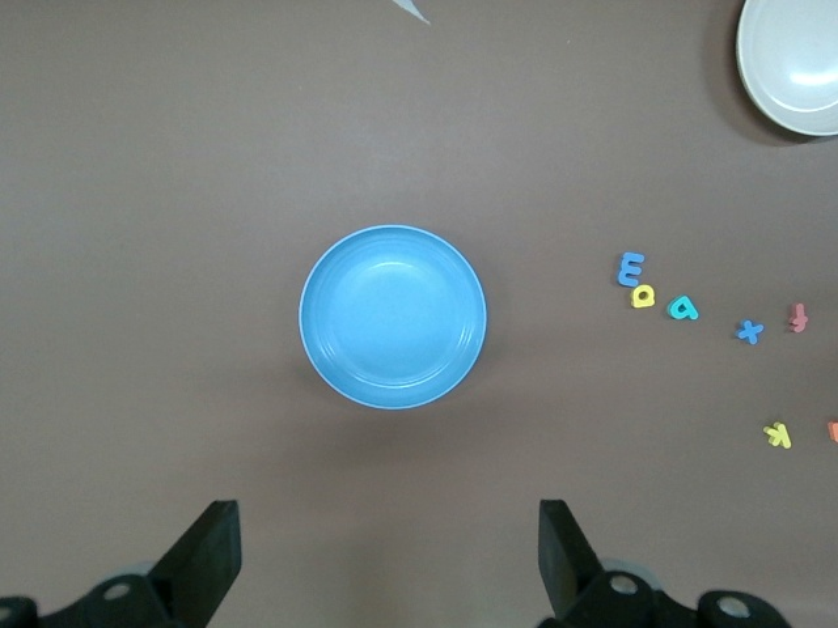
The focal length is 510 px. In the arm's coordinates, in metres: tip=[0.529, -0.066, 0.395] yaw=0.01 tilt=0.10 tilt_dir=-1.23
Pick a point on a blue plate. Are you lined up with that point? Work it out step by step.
Blue plate: at (390, 304)
Spot straight below the gripper: (401, 310)
Gap right in the picture ~ -0.011 m
Gap up in the picture ~ 0.006 m
Picture right, in the arm's axes = (cos(yaw), sin(yaw)) = (cos(0.01), sin(0.01)) = (1.000, 0.010)
Picture up, in the arm's axes = (-sin(yaw), cos(yaw)) = (-0.010, 1.000)
Move = gap right * picture right + gap up * picture up = -0.011 * (1.000, 0.010) + 0.006 * (-0.010, 1.000) = (-0.011, 0.006) m
Goal = tip + move = (0.529, -0.066) + (-0.011, 0.006) = (0.518, -0.060) m
Distance to move = sqrt((-0.011)**2 + 0.006**2) = 0.013 m
Lined up (within 0.02 m)? 0.013 < 0.02, so yes
